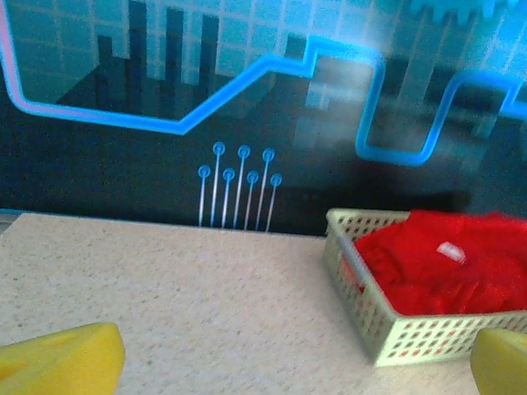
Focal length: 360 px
Q: Looking at this shot, is the basket seen at (395, 339) on the right side of the fingertips?
A: yes
Q: Is the red cloth seen at (504, 279) left or right of the fingertips from this viewpoint?
A: right
Q: Regarding the picture, is the basket seen at (395, 339) down or up from the red cloth seen at (504, 279)?
A: down
